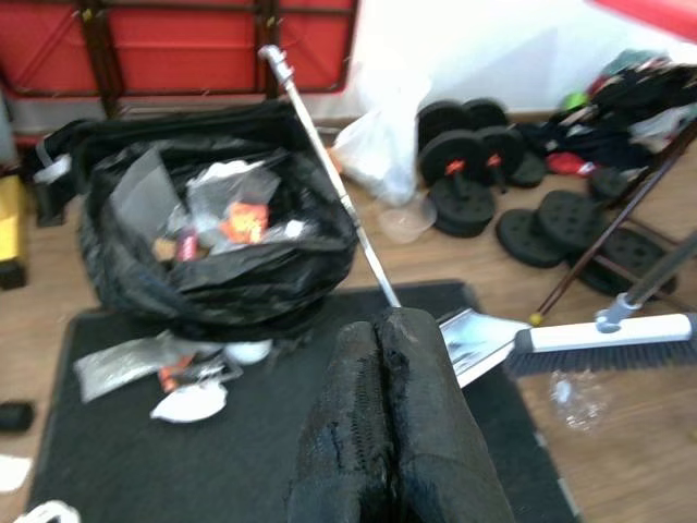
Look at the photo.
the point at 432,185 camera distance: 122.3 cm
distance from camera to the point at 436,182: 123.1 cm
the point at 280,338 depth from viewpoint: 86.5 cm
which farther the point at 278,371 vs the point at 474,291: the point at 474,291
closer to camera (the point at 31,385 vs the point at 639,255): the point at 31,385
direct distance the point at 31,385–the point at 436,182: 103.0 cm
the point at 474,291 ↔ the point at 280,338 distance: 49.3 cm
